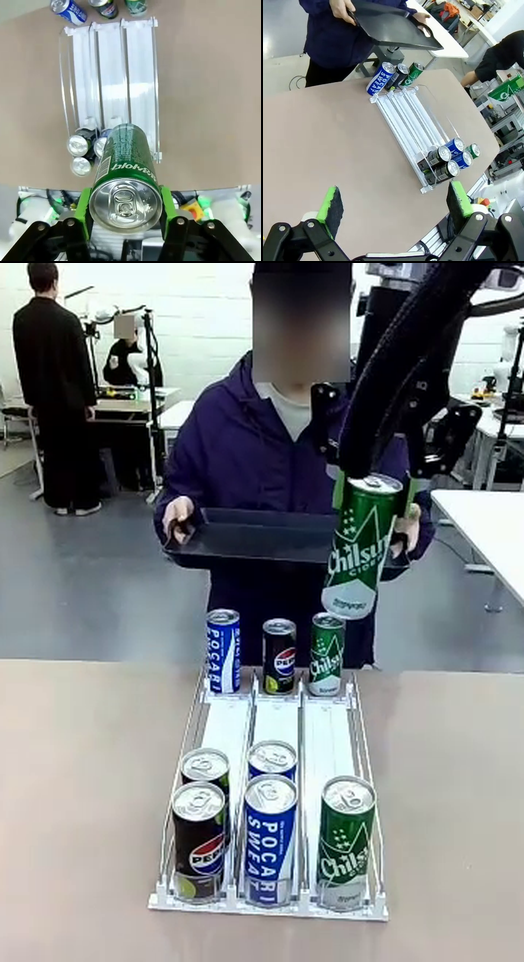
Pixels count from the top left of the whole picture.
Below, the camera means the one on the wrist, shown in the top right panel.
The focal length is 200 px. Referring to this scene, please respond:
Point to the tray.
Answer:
(393,27)

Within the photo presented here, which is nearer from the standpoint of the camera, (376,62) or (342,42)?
(342,42)

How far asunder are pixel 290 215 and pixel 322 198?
9.5 centimetres

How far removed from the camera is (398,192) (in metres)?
0.590

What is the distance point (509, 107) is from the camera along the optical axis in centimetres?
253.7

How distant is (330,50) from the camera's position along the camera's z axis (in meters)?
0.714

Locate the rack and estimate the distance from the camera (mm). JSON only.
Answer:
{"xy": [415, 128], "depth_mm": 749}

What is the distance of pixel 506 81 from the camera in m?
0.506

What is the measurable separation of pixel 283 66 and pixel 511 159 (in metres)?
3.029

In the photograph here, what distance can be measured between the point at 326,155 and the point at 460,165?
16.46 inches

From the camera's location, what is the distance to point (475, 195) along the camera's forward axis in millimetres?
984

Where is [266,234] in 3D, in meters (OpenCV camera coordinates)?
(-0.296, 0.246, 0.350)

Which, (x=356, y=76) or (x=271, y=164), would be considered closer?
(x=271, y=164)

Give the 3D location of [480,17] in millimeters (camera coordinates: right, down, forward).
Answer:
(1689, -2139, 3080)

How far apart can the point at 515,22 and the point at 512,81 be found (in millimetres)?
3358

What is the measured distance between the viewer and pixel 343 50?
725 mm

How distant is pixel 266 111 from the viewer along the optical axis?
0.482m

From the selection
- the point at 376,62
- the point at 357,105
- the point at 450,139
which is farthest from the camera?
the point at 376,62

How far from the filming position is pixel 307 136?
1.702 ft
